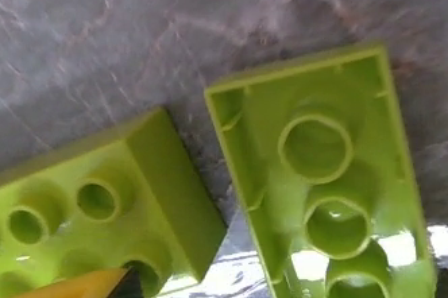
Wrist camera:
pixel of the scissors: scissors not visible
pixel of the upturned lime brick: (x=328, y=206)
